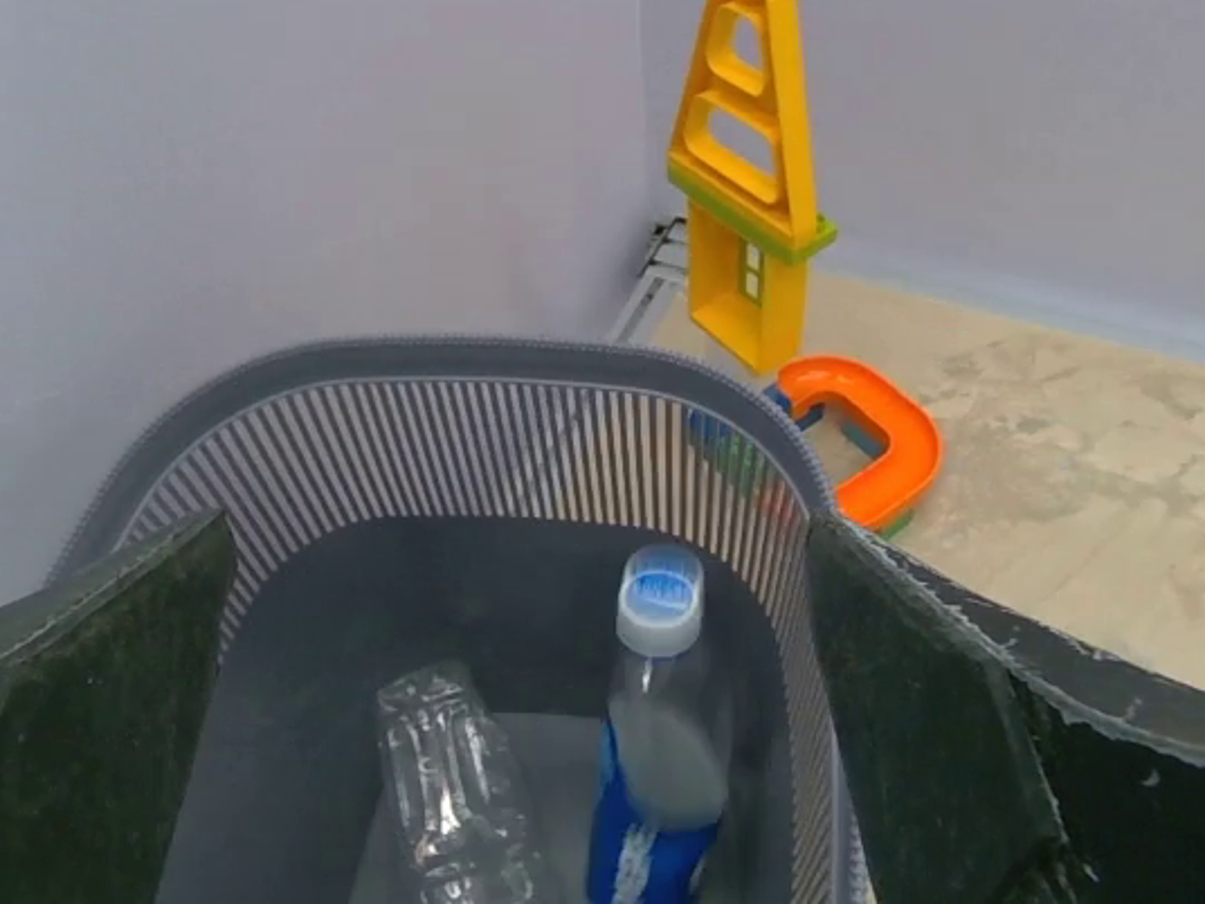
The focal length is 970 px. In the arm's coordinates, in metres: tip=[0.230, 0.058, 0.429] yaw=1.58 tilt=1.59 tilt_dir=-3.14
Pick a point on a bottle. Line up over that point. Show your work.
Bottle: pixel (657, 758)
Where the gripper would land: below the picture
Gap right in the picture: about 0.012 m
Gap up in the picture: about 0.058 m
Picture right, in the arm's axes = (cos(yaw), sin(yaw)) = (cos(1.58), sin(1.58)) = (-0.009, 1.000)
Picture up, in the arm's axes = (-sin(yaw), cos(yaw)) = (-1.000, -0.009)
Move = gap right * picture right + gap up * picture up = 0.012 * (-0.009, 1.000) + 0.058 * (-1.000, -0.009) = (-0.058, 0.011) m
Target = tip + move = (0.230, 0.058) + (-0.058, 0.011) = (0.172, 0.069) m
Length of the move = sqrt((-0.058)^2 + 0.011^2) = 0.059 m
Lined up to begin with (within 0.02 m)? 0.059 >= 0.02, so no
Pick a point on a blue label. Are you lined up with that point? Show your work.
Blue label: pixel (630, 860)
Where the gripper would land: below the picture
Gap right in the picture: about -0.005 m
Gap up in the picture: about 0.038 m
Picture right, in the arm's axes = (cos(yaw), sin(yaw)) = (cos(1.58), sin(1.58)) = (-0.009, 1.000)
Picture up, in the arm's axes = (-sin(yaw), cos(yaw)) = (-1.000, -0.009)
Move = gap right * picture right + gap up * picture up = -0.005 * (-0.009, 1.000) + 0.038 * (-1.000, -0.009) = (-0.038, -0.005) m
Target = tip + move = (0.230, 0.058) + (-0.038, -0.005) = (0.192, 0.053) m
Length of the move = sqrt((-0.038)^2 + (-0.005)^2) = 0.038 m
Lined up (within 0.02 m)? 0.038 >= 0.02, so no
